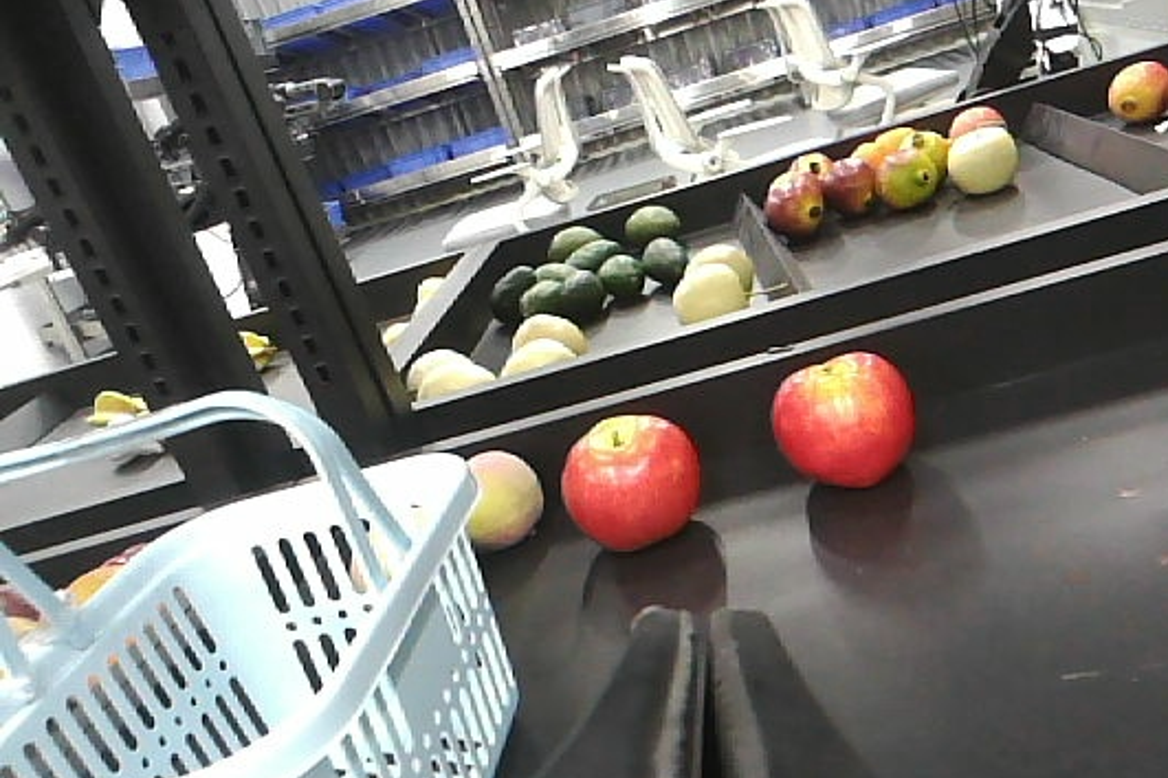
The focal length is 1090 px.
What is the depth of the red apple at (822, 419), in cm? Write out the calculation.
Real size ~ 9.6 cm
Edges: (773, 419), (913, 419)
Size in pixels = 913 - 773 = 140 px
Depth = focal length * real size / size in pixels = 1090 * 9.6 / 140 = 74.7 cm
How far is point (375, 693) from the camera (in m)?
0.450
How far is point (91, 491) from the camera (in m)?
1.309
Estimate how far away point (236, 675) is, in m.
0.635
